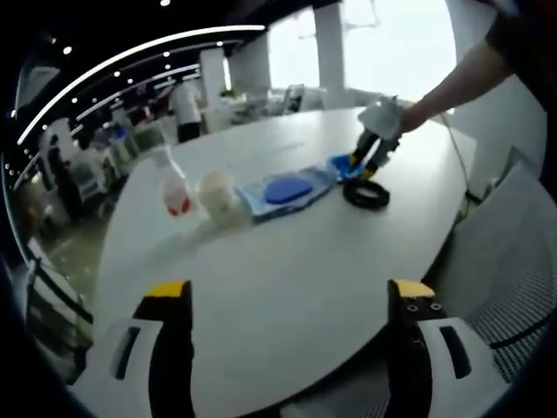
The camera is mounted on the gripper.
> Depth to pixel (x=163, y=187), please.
around 0.26 m
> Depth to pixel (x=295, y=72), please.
around 3.11 m
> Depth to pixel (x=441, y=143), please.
around 0.67 m
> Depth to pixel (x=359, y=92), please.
around 2.17 m
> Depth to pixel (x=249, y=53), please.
around 3.81 m
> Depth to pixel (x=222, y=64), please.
around 3.92 m
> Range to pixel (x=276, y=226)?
around 0.34 m
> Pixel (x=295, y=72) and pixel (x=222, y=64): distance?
around 2.44 m
